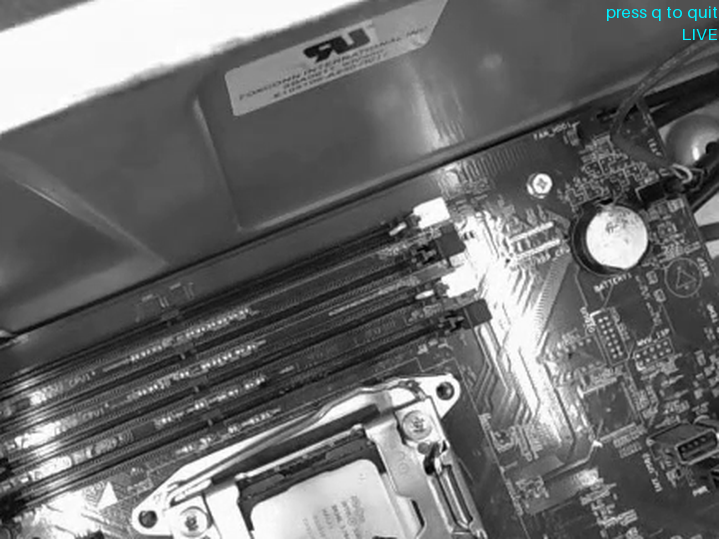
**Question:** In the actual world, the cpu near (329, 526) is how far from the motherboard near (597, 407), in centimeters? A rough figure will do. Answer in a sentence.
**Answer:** From the cpu near (329, 526) to the motherboard near (597, 407) it is 9cm.

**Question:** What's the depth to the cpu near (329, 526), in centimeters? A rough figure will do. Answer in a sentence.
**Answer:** The camera is separated from the cpu near (329, 526) by 18cm.

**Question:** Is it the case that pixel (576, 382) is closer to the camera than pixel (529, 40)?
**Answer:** no

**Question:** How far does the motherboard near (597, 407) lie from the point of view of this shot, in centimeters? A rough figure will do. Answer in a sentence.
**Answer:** Along the camera's viewing axis, the motherboard near (597, 407) is 20cm out.

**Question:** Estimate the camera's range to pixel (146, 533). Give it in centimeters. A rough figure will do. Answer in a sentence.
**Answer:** In this image, the depth of pixel (146, 533) is roughly 18cm.

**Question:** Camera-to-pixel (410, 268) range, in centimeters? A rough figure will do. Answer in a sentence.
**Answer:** Pixel (410, 268) appears at a camera distance of 19cm.

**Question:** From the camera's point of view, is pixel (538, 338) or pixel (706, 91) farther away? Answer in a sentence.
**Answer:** Depth comparison of pixel (706, 91) and pixel (538, 338): the farther is pixel (706, 91).

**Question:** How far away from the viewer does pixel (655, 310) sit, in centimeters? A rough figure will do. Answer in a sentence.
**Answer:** The range from the camera to pixel (655, 310) is 21cm.

